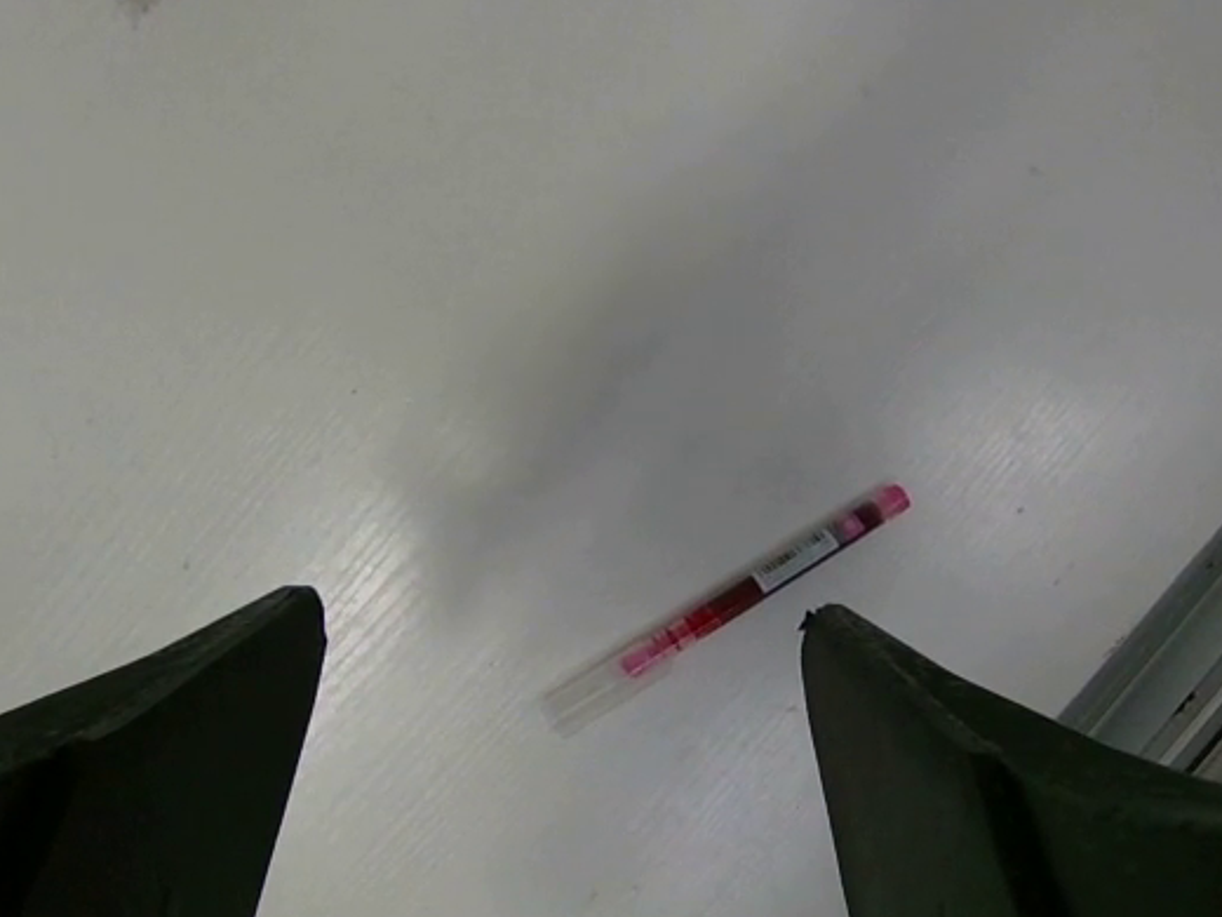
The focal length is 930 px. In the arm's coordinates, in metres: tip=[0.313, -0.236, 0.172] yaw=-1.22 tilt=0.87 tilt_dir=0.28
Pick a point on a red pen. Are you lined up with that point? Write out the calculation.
Red pen: at (607, 683)
Spot straight below the gripper: (540, 555)
Gap right in the image ~ 0.023 m
Gap up in the image ~ -0.042 m
Image right, in the arm's axes = (cos(yaw), sin(yaw)) = (cos(-1.22), sin(-1.22)) = (0.344, -0.939)
Image up, in the arm's axes = (-sin(yaw), cos(yaw)) = (0.939, 0.344)
Move = gap right * image right + gap up * image up = 0.023 * (0.344, -0.939) + (-0.042) * (0.939, 0.344) = (-0.032, -0.036) m
Goal = tip + move = (0.313, -0.236) + (-0.032, -0.036) = (0.281, -0.272) m
Distance to move = sqrt((-0.032)**2 + (-0.036)**2) = 0.048 m
Lined up (within 0.02 m)? 0.048 >= 0.02, so no
